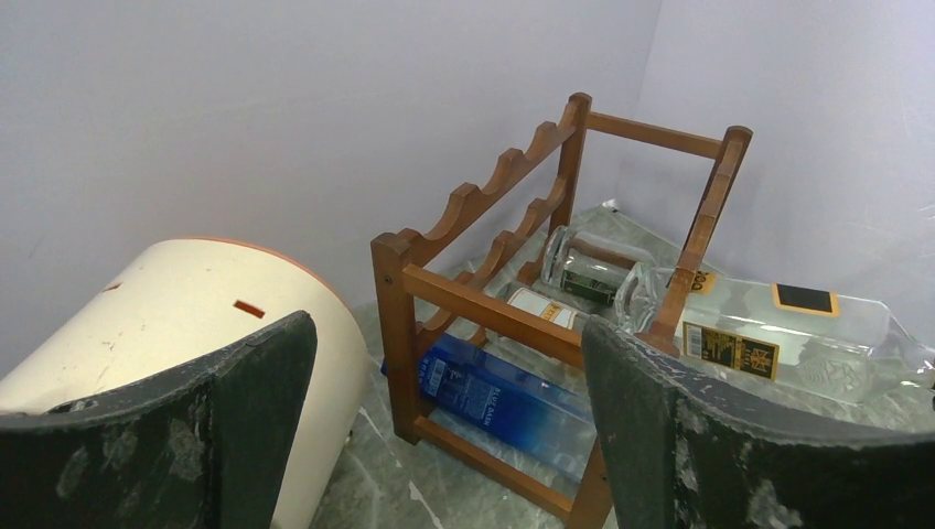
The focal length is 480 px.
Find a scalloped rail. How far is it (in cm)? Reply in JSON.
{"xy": [472, 198], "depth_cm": 45.2}
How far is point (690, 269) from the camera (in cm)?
36.0
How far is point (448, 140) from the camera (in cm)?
65.6
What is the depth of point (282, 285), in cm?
37.1
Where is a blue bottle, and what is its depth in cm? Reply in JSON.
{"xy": [514, 405], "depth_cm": 47.1}
